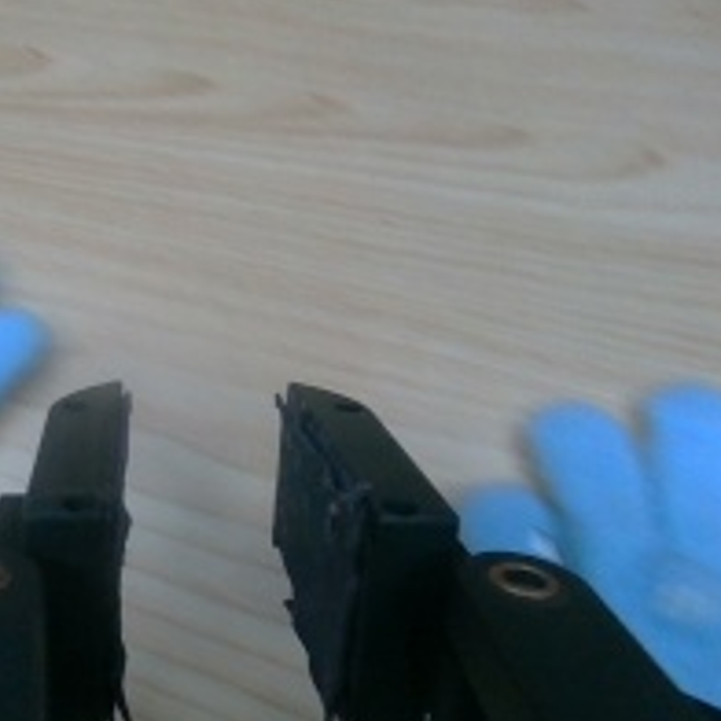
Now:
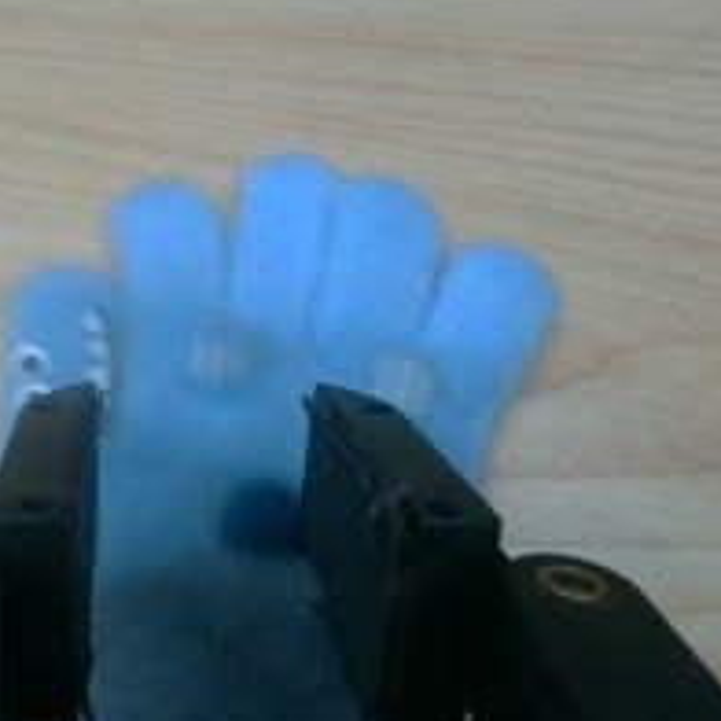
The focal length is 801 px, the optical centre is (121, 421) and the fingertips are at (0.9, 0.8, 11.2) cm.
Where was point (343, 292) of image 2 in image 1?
out of view
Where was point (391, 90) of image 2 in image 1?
out of view
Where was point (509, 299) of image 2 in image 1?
out of view
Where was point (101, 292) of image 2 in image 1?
[540, 515]
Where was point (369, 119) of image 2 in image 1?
out of view
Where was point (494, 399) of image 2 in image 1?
out of view
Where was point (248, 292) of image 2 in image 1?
[689, 529]
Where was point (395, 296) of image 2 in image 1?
out of view
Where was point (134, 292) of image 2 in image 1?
[576, 520]
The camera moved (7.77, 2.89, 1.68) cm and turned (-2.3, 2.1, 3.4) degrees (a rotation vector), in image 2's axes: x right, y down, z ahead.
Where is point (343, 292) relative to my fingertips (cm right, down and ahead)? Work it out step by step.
Match in image 1: out of view, so can't triangulate
Depth ≈ 12.9 cm
Right of the camera = (x − centre x) × depth / focal length = (343 − 121) × 12.9 / 801 = 3.6 cm
Down from the camera = (y − centre y) × depth / focal length = (292 − 421) × 12.9 / 801 = -2.1 cm
From the fingertips = (right, down, depth) − fingertips = (3.6, -2.1, 12.9) − (0.9, 0.8, 11.2) = (2.7, -2.9, 1.7) cm
Between the fingers? no
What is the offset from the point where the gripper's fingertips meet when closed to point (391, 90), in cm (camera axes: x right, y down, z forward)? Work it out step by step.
Match in image 1: out of view, so can't triangulate
Depth ≈ 16.1 cm
Right of the camera = (x − centre x) × depth / focal length = (391 − 121) × 16.1 / 801 = 5.4 cm
Down from the camera = (y − centre y) × depth / focal length = (90 − 421) × 16.1 / 801 = -6.7 cm
From the fingertips = (right, down, depth) − fingertips = (5.4, -6.7, 16.1) − (0.9, 0.8, 11.2) = (4.5, -7.5, 4.9) cm
Between the fingers? no
